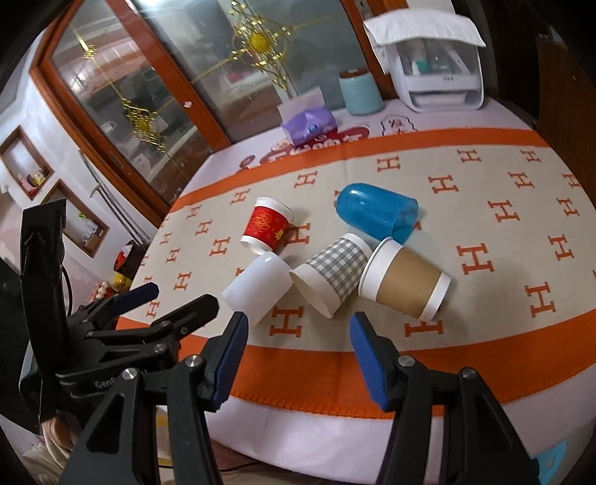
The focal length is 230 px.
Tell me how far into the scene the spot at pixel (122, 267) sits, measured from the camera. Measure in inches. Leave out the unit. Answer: 45.6
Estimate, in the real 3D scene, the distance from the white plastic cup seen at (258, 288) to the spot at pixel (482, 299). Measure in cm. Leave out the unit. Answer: 27.6
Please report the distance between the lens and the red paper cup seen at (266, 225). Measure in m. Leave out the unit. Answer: 0.339
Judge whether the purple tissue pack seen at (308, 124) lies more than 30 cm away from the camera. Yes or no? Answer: Yes
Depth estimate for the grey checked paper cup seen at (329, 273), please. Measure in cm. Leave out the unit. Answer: 23.4
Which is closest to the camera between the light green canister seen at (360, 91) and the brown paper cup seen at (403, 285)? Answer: brown paper cup
